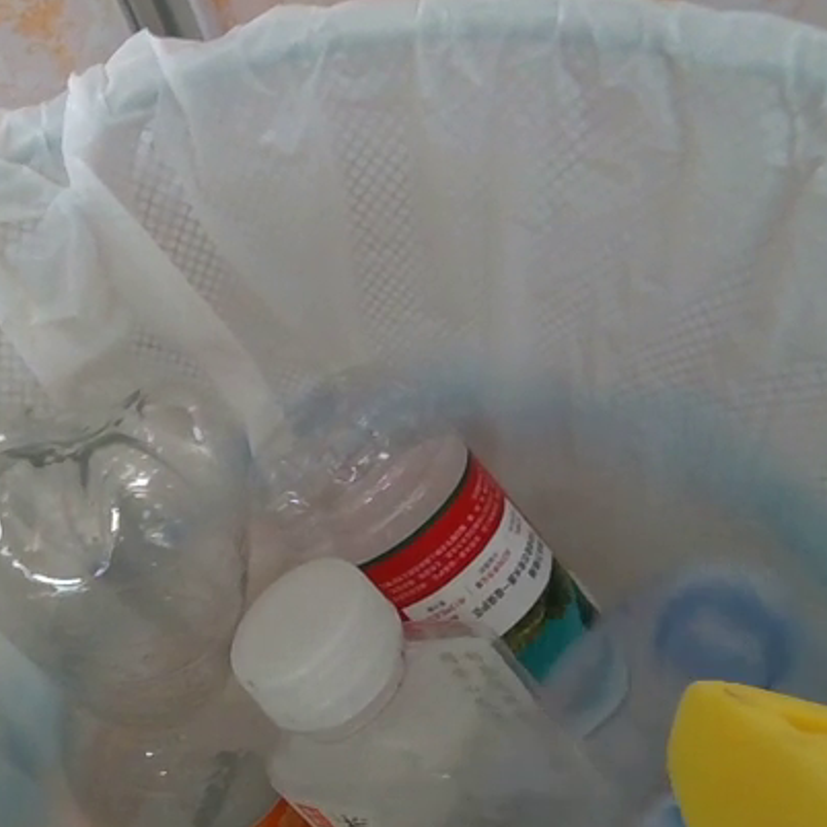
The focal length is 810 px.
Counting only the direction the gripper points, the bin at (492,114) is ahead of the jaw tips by 11 cm.
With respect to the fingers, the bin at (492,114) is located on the right.
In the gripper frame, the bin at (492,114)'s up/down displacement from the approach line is 6 cm up.
